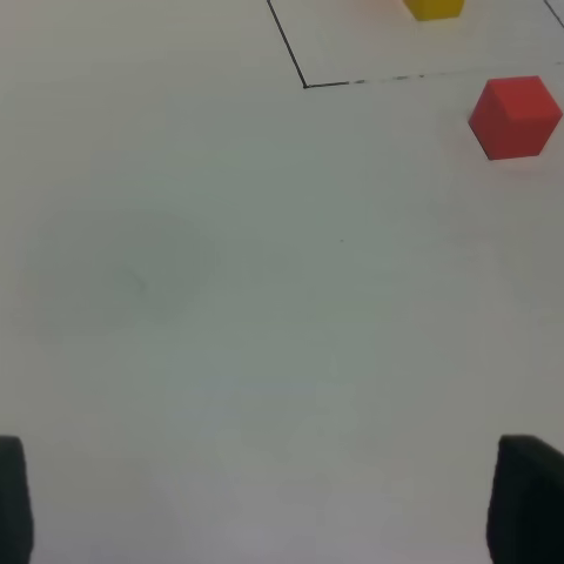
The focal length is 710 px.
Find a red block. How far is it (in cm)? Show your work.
Location: (516, 116)
Opposite edges: (470, 121), (562, 114)
Size in pixels = sqrt((562 - 470)^2 + (121 - 114)^2) = 92 px
Actual size: about 6.0 cm
Depth = focal length * actual size / size in pixels = 710 * 6.0 / 92 = 46.3 cm
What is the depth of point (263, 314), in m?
0.398
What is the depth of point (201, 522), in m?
0.330
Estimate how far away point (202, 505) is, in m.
0.334
